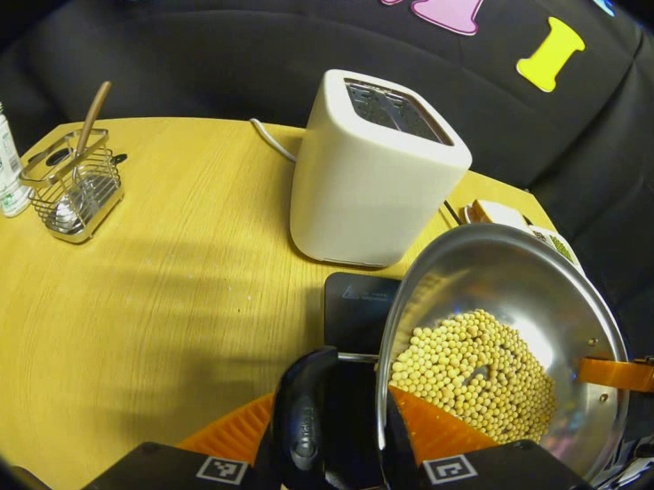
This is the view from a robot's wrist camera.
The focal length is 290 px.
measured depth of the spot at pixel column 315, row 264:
291 mm
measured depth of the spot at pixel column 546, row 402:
163 mm
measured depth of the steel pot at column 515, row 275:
215 mm
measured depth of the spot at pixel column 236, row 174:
356 mm
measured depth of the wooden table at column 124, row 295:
213 mm
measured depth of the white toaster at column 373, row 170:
189 mm
